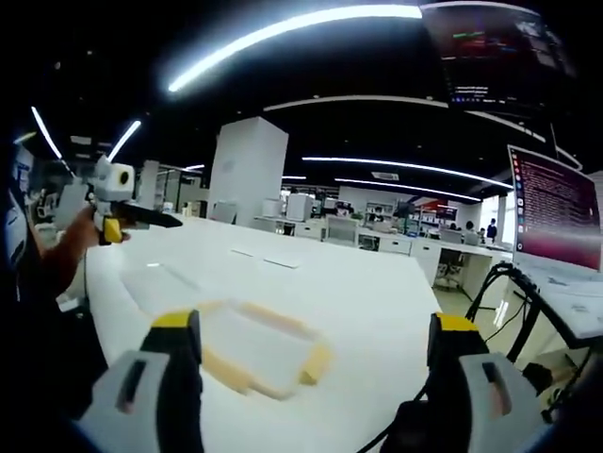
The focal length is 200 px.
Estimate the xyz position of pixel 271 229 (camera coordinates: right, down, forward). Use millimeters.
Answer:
(-698, 8, 3432)

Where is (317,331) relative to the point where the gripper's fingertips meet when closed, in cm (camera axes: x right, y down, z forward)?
(-0.3, 10.7, 15.8)

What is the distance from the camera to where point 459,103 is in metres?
1.624

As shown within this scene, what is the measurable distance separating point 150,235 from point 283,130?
3.727 m

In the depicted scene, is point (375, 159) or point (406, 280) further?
point (375, 159)

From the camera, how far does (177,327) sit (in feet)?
0.228

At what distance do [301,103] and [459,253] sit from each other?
342.8cm

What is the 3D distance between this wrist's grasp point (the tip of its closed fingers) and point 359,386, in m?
0.138

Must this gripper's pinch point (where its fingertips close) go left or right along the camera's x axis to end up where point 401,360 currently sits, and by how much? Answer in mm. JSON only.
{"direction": "right", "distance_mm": 115}

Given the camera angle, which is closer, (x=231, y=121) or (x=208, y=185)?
(x=231, y=121)

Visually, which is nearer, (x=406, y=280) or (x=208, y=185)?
(x=406, y=280)

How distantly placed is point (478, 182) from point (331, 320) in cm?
605.8

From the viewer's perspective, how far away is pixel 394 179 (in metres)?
4.831

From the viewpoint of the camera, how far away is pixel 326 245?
1.118 m

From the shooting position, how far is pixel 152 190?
161.40 inches

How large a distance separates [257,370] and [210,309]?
163 mm

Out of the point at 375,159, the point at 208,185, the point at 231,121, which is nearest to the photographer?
the point at 231,121

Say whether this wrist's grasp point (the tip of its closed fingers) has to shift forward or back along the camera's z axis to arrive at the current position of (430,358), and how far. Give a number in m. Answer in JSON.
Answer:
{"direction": "back", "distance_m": 0.055}

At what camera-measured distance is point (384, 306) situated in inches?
15.73

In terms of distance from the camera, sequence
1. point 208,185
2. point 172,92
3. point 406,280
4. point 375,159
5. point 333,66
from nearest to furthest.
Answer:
point 406,280, point 333,66, point 172,92, point 208,185, point 375,159

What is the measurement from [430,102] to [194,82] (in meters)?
3.373

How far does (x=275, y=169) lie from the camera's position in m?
3.802

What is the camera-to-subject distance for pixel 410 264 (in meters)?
0.835

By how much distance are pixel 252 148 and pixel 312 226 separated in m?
1.771

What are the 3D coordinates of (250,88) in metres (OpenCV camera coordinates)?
(-0.917, -2.097, 2.305)

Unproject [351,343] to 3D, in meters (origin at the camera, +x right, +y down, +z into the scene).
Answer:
(0.061, 0.171, 0.261)

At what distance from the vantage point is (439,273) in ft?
9.149
